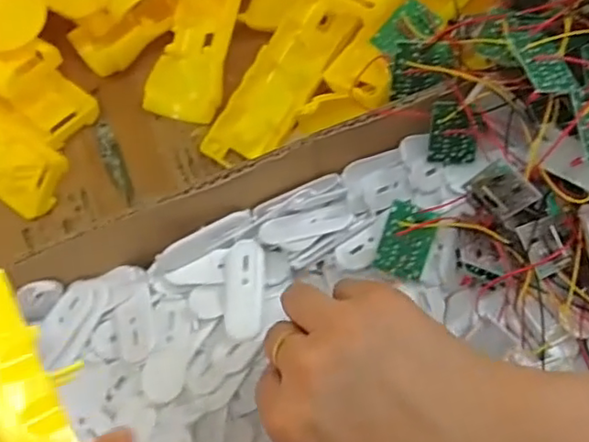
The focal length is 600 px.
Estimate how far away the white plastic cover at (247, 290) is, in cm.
30.5
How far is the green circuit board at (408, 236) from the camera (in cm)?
29.5
